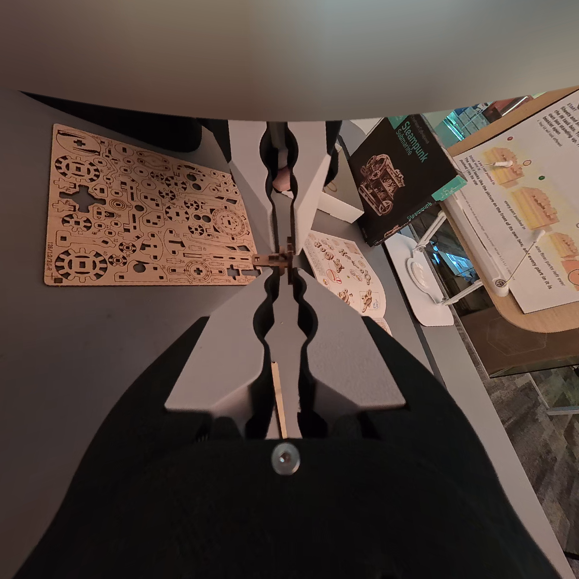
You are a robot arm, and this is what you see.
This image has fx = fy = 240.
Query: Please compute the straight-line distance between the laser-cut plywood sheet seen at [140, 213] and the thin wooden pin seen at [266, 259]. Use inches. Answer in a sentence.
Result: The direct distance between the laser-cut plywood sheet seen at [140, 213] and the thin wooden pin seen at [266, 259] works out to 6.4 inches.
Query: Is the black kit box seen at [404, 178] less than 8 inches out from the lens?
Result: no
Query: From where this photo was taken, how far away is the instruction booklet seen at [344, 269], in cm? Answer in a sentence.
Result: In camera coordinates, the instruction booklet seen at [344, 269] has a depth of 36.1 centimeters.
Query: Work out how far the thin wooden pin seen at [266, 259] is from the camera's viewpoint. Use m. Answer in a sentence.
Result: From the viewpoint of this photo, the thin wooden pin seen at [266, 259] is 0.146 meters away.
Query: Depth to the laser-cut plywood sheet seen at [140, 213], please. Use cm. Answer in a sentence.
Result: Relative to the camera, the laser-cut plywood sheet seen at [140, 213] sits at a depth of 23.2 centimeters.
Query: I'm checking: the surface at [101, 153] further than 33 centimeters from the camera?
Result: no
